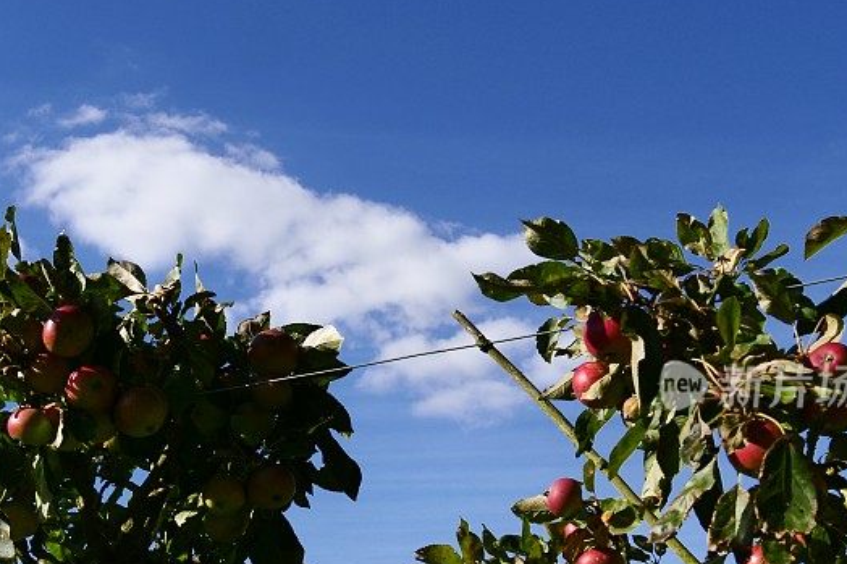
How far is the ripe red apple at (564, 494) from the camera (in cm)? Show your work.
Edge pixels: (563, 477), (563, 516)
Physical span ≈ 5.6 cm
Apparent span = 516 - 477 = 39 px
Focal length ≈ 1090 px
Distance = focal length * physical span / apparent span = 1090 * 5.6 / 39 = 156.5 cm
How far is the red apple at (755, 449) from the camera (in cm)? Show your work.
Edge pixels: (771, 418), (738, 471)
Physical span ≈ 7.2 cm
Apparent span = sqrt((771 - 738)^2 + (471 - 418)^2) = 62 px
Distance = focal length * physical span / apparent span = 1090 * 7.2 / 62 = 126.6 cm
